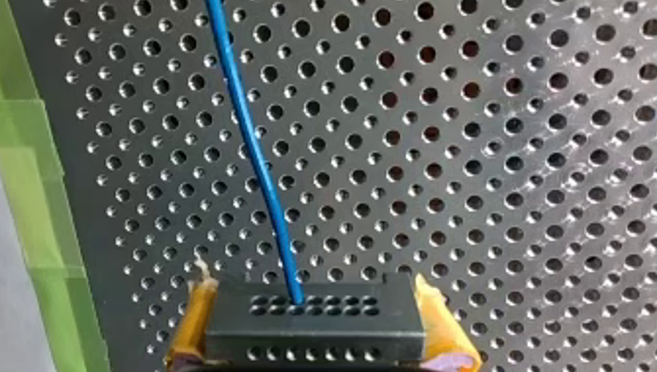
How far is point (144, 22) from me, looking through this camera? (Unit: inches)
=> 12.1 in
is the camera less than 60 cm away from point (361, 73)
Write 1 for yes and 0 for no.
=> 1
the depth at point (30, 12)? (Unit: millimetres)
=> 313 mm
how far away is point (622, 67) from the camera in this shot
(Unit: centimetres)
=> 28.7 cm
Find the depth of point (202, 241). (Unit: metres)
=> 0.350 m
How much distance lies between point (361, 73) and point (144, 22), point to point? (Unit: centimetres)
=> 11.5 cm
